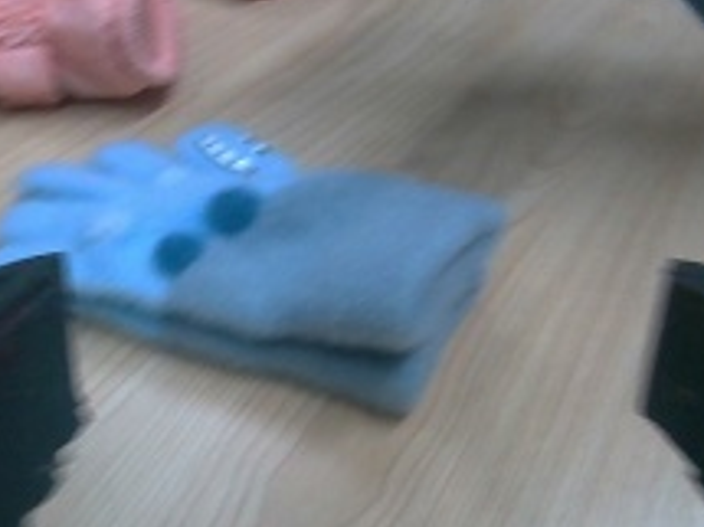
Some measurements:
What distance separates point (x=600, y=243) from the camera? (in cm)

Around 22.7 centimeters.

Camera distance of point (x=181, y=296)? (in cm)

I'd say 17.5 centimeters.

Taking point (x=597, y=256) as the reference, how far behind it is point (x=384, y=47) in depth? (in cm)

9.6 centimeters farther.

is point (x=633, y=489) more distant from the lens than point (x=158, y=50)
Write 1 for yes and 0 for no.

0

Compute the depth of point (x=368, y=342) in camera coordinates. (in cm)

Roughly 16.0 centimeters.

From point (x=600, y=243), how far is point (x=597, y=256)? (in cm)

It's about 0.7 centimeters.

